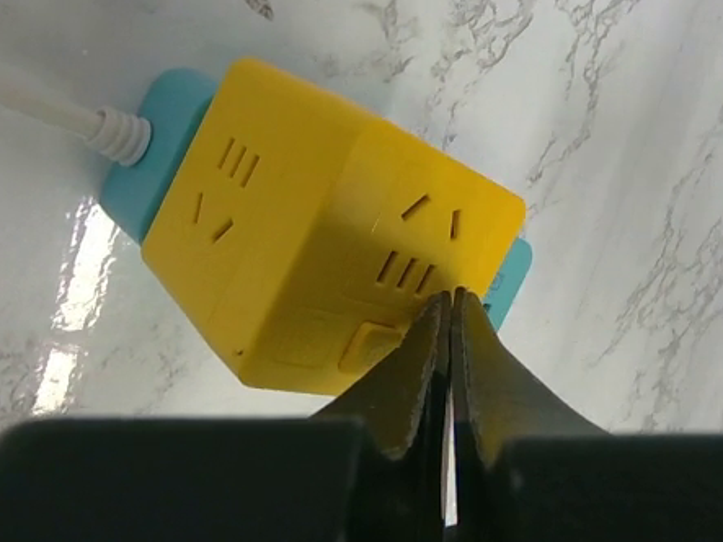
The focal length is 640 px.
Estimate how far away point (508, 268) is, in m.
0.262
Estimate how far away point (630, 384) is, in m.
0.456
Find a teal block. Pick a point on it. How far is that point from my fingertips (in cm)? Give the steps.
Where the fingertips would meet: at (449, 307), depth ~ 14.9 cm
Teal block: at (177, 102), depth ~ 16.8 cm
Forward = object depth - fingertip depth = 16.8 - 14.9 = 1.9 cm
Right of the fingertips ~ -7.2 cm
Down from the fingertips ~ -5.2 cm
Distance = sqrt(forward**2 + right**2 + down**2) = sqrt(1.9**2 + (-7.2)**2 + (-5.2)**2) = 9.1 cm
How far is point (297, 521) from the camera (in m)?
0.031
